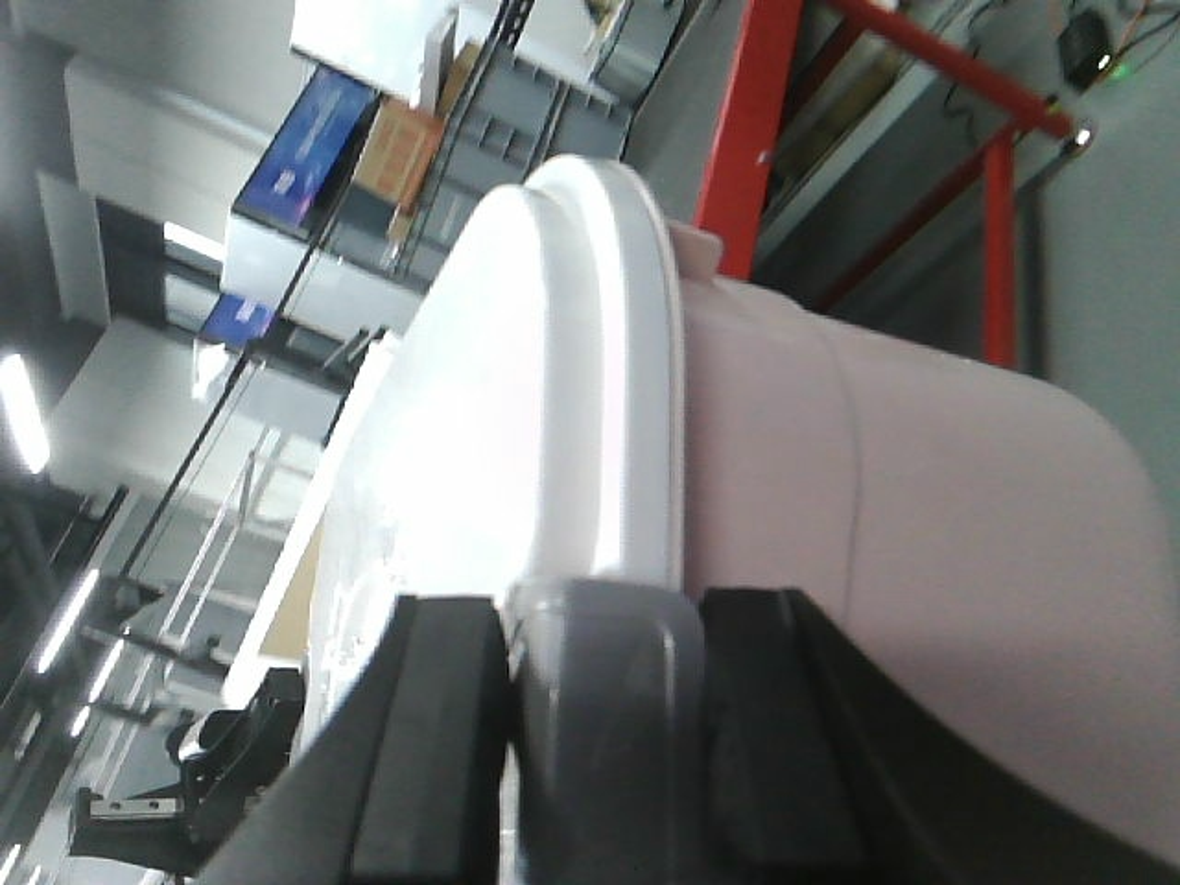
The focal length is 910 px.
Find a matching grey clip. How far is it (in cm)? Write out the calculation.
Pixel: (607, 692)
Edge pixels: (513, 734), (701, 731)
Size in the image = √((701 - 513)² + (734 - 731)²) = 188 px
Real size ≈ 2.1 cm
Depth = focal length × real size / size in the image = 910 × 2.1 / 188 = 10.2 cm
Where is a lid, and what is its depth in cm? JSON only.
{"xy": [537, 369], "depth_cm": 14.0}
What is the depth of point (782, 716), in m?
0.085
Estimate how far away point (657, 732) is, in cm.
9.7
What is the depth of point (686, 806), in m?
0.093
